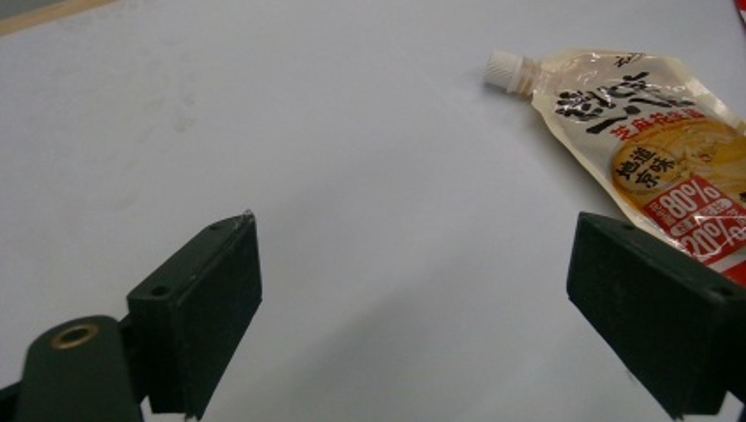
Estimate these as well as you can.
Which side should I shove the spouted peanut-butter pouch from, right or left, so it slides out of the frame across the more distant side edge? right
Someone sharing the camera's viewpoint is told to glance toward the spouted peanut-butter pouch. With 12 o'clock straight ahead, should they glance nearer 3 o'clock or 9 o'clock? 3 o'clock
